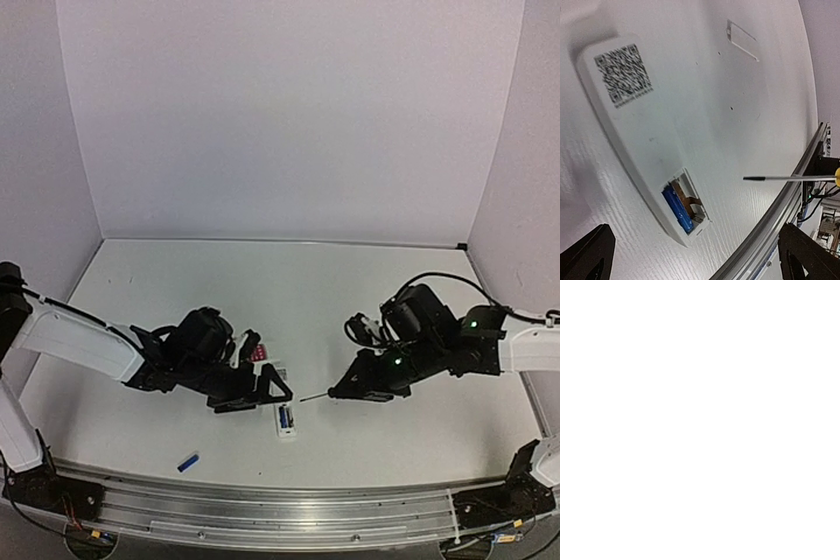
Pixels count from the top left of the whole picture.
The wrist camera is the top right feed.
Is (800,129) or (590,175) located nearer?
(590,175)

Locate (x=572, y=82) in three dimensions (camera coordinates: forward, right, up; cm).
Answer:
(9.1, -7.0, 3.1)

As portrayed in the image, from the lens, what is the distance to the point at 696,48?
155mm

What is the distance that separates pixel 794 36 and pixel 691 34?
1.041ft

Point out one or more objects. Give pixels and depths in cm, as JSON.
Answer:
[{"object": "white remote control", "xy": [631, 122], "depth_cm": 9.9}]

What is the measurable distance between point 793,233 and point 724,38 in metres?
0.178

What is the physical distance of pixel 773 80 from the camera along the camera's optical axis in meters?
0.265

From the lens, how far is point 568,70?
88 millimetres

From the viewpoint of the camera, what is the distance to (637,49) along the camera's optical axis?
0.096m

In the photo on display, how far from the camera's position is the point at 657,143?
0.111 m

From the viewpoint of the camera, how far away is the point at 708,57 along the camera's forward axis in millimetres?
166

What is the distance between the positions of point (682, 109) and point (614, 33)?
7.4 centimetres

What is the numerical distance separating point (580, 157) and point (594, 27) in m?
0.078

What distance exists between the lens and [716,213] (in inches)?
7.44

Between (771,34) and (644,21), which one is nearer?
(644,21)

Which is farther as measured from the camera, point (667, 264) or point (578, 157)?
point (667, 264)

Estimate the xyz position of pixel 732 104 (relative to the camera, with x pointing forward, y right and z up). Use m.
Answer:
(0.196, 0.032, 0.035)

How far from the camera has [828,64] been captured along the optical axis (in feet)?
1.505
